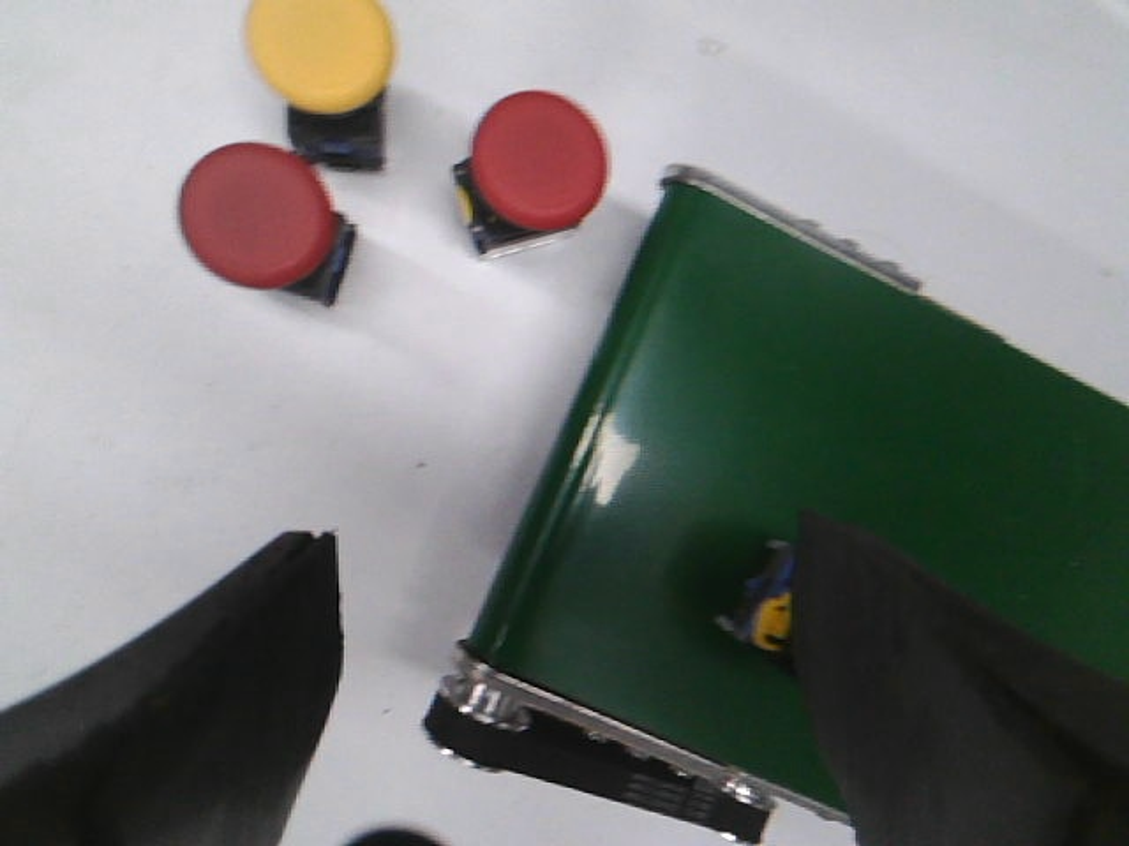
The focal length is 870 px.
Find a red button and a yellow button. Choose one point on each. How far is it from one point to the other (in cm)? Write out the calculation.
Red button: at (538, 159), depth ~ 23.7 cm
Yellow button: at (323, 53), depth ~ 22.8 cm
Difference in the image plane ~ 6.1 cm
Depth difference = 23.7 - 22.8 = 0.9 cm
Straight-line distance = sqrt(difference in the image plane**2 + depth difference**2) = sqrt(6.1**2 + 0.9**2) = 6.2 cm
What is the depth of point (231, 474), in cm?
29.4
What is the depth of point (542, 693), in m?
0.240
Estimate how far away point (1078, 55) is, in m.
0.352
